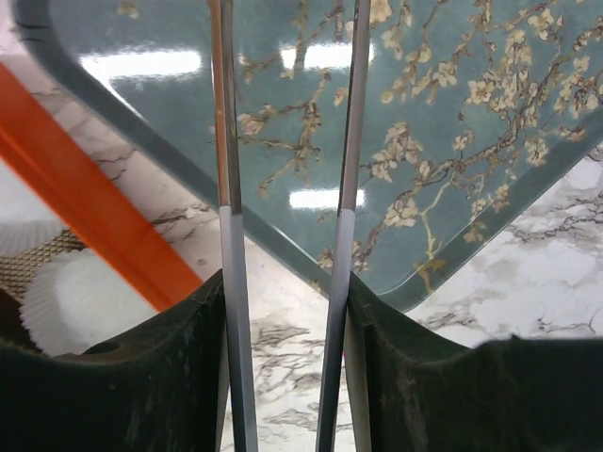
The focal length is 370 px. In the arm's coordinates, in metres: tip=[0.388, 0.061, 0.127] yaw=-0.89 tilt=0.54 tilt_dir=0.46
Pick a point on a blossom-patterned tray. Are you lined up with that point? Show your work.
Blossom-patterned tray: pixel (484, 89)
Spot straight below the gripper: (276, 205)
Error right in the picture: about 0.136 m
Error up in the picture: about 0.071 m
Picture right, in the arm's axes = (cos(yaw), sin(yaw)) = (cos(-0.89), sin(-0.89)) = (0.629, -0.777)
Picture up, in the arm's axes = (-sin(yaw), cos(yaw)) = (0.777, 0.629)
Move = error right * picture right + error up * picture up = 0.136 * (0.629, -0.777) + 0.071 * (0.777, 0.629) = (0.141, -0.061) m
Goal = tip + move = (0.388, 0.061) + (0.141, -0.061) = (0.529, 0.000) m
Distance to move = sqrt(0.141^2 + (-0.061)^2) = 0.154 m
Lined up (within 0.02 m)? 0.154 >= 0.02, so no
